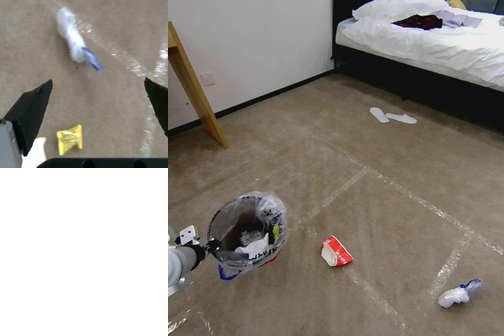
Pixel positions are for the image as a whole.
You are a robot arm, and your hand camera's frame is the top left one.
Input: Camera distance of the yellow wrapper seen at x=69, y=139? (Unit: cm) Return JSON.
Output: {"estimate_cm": 35.1}
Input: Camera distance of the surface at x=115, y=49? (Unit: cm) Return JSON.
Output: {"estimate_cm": 44.2}
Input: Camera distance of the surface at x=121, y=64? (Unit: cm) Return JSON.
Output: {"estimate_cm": 43.9}
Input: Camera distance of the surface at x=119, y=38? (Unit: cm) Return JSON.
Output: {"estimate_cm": 45.2}
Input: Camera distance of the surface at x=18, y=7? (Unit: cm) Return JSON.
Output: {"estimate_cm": 38.6}
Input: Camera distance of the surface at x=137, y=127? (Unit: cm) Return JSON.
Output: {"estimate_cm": 41.9}
